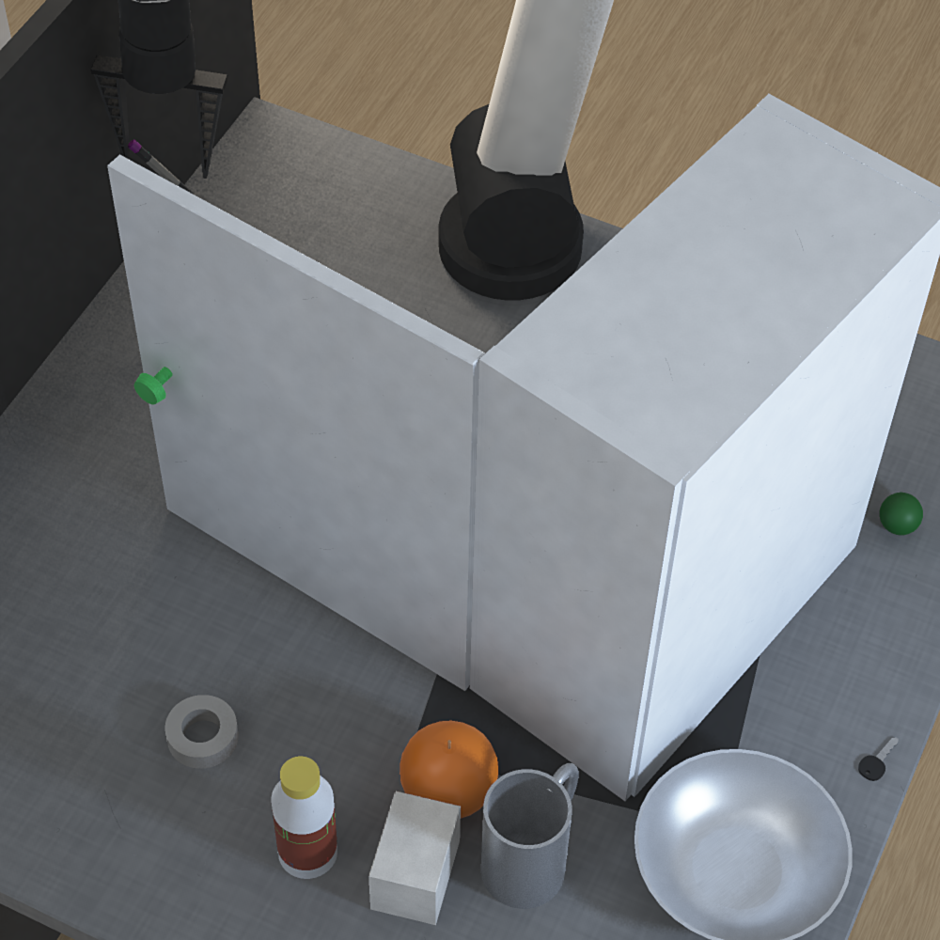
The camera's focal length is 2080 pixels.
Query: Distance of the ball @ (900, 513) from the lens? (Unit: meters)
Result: 1.84 m.
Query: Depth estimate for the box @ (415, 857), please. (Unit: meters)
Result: 1.61 m.
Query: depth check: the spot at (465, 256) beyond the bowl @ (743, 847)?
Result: Yes.
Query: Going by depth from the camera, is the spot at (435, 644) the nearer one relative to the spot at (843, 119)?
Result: Yes.
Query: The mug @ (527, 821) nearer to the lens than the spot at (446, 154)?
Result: Yes.
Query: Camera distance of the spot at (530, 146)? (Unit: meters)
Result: 1.90 m.
